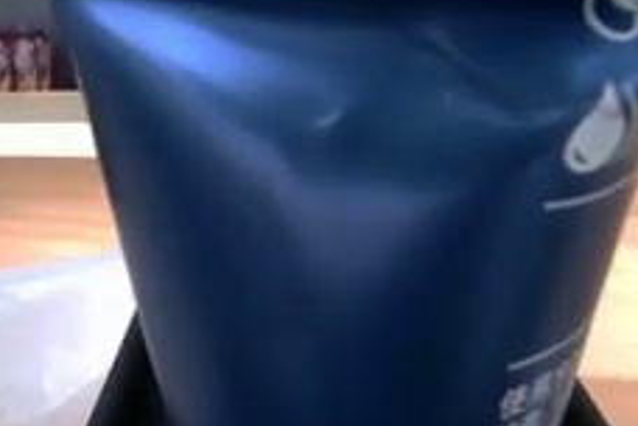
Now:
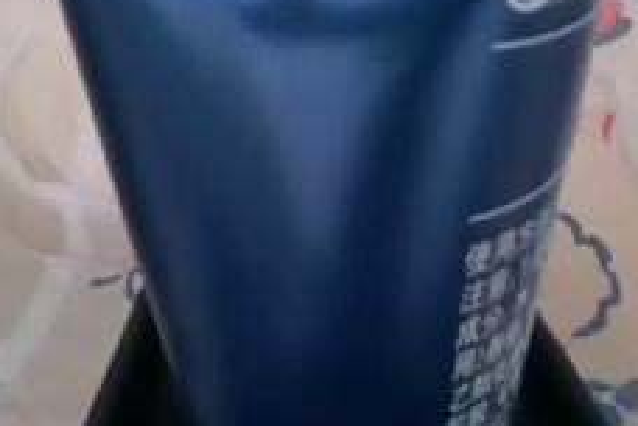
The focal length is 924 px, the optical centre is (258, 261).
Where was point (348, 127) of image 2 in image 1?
moved
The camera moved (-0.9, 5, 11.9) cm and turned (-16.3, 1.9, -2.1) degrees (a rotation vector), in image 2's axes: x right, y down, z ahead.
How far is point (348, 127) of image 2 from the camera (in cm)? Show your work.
In image 1: it moved, so can't triangulate
Depth ≈ 5.1 cm
